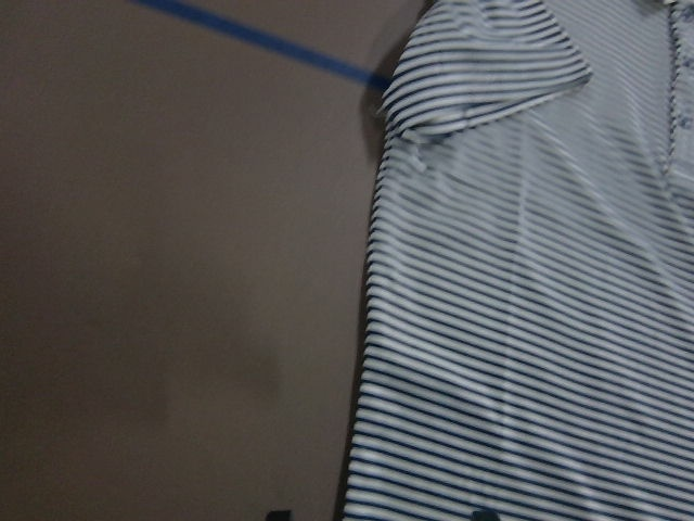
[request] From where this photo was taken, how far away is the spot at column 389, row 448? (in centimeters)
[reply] 25.3
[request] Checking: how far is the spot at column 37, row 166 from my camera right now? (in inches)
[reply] 8.9
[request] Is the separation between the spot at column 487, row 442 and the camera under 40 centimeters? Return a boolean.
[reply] True
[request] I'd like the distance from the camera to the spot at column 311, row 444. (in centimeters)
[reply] 24.4
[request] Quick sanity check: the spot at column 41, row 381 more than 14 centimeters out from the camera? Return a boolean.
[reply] True
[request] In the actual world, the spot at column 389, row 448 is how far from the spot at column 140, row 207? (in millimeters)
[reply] 169
